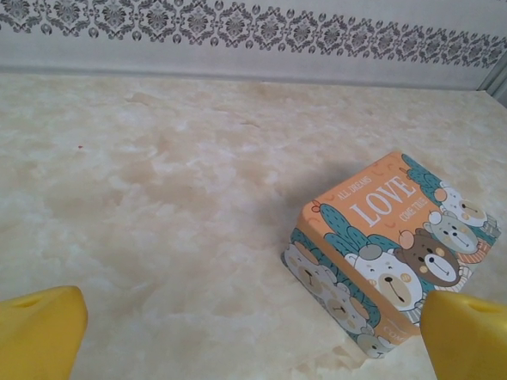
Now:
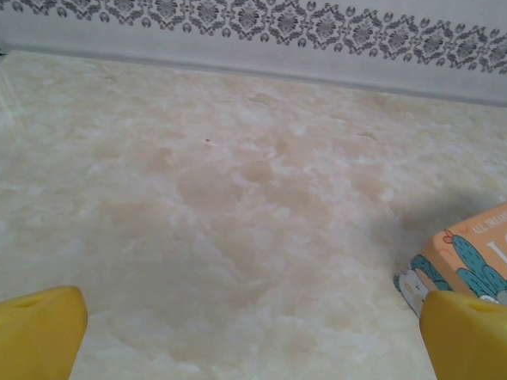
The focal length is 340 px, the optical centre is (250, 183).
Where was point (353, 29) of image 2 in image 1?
[225, 23]
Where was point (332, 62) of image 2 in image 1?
[211, 56]
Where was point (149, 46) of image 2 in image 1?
[4, 52]
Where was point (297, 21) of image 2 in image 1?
[168, 17]
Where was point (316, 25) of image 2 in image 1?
[188, 20]
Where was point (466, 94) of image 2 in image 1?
[339, 77]
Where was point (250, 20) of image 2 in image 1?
[117, 18]
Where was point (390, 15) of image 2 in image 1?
[257, 7]
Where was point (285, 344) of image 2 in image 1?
[175, 342]
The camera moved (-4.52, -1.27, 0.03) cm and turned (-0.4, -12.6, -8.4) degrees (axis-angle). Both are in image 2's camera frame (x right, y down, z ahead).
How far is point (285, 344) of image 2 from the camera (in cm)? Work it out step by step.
In image 1: (175, 342)
Lens distortion: small
With the camera's turn undone = (175, 342) rotated by (0.4, 12.6, 8.4) degrees = (229, 327)
Shift in x = 229 - 285 = -56 px
Pixels from centre = 229 - 250 = -21 px
Depth = (focal length × move right - pixels from centre × move ahead) / shift = (340 × (-4.52) - (-21) × 0.03) / (-56) = (-1536.8 - (-0.63)) / (-56) = -1536.17 / (-56) = 27.4 cm
